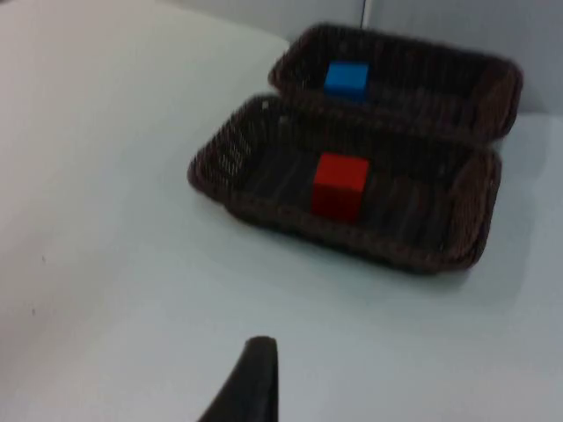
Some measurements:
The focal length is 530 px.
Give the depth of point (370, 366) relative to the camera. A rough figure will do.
46cm
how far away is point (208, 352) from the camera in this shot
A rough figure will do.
46cm
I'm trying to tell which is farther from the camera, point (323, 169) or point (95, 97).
Point (95, 97)
